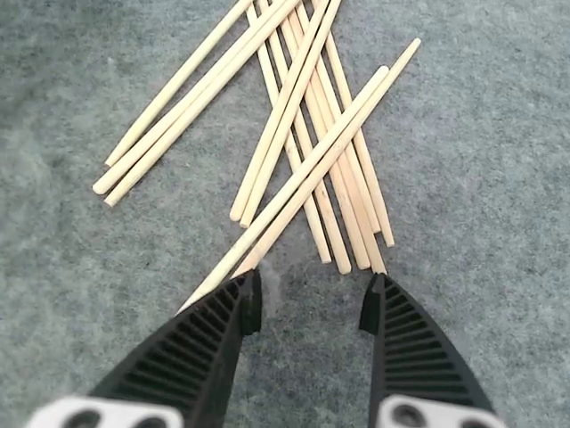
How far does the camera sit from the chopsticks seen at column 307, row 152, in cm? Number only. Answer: 19.9
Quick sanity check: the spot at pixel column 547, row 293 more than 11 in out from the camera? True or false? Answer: False
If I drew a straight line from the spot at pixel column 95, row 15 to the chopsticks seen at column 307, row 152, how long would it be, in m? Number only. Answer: 0.137
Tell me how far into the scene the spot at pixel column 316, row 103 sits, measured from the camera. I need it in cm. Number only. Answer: 21.1
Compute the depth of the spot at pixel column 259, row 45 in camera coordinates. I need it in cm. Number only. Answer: 22.0
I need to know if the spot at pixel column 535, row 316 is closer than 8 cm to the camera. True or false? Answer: False
